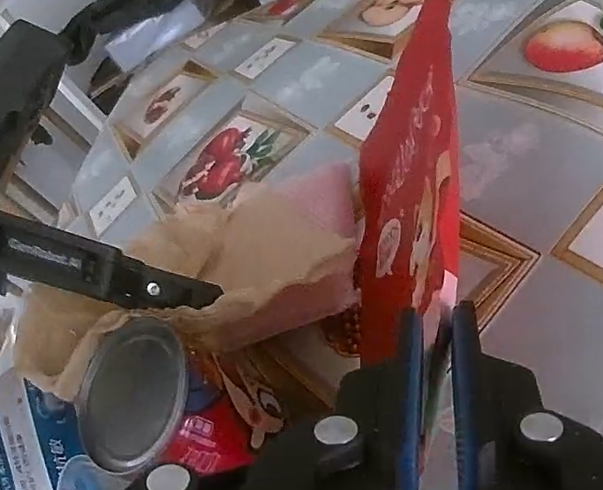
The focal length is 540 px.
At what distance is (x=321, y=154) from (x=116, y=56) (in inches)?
44.52

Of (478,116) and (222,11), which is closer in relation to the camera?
(478,116)

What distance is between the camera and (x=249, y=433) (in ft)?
0.662

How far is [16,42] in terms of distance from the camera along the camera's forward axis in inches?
7.63

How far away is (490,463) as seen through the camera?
0.237 feet

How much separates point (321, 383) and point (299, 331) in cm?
3.6

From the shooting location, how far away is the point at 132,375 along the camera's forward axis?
0.201 metres

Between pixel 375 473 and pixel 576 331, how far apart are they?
0.158 meters

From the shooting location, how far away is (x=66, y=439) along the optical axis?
0.220 meters

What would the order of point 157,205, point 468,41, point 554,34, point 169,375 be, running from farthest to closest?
point 157,205 > point 468,41 > point 554,34 > point 169,375

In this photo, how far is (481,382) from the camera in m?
0.088

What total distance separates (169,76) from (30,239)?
520 mm

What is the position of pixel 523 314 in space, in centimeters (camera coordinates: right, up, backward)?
(9.3, -3.1, -21.7)

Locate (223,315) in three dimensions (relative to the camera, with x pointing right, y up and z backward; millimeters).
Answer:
(-33, -29, -225)

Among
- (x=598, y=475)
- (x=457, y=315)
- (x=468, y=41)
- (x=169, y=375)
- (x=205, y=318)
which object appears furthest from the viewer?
(x=468, y=41)

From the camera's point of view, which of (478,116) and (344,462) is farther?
(478,116)

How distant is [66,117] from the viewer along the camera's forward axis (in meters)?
1.500

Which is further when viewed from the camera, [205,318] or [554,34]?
[554,34]

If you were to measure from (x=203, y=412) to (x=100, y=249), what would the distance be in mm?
68

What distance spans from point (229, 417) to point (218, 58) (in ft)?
1.600

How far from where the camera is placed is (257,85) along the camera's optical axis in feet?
1.606

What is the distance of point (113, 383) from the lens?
205 mm

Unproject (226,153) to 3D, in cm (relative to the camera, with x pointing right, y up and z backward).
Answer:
(-6.4, 7.4, -44.5)
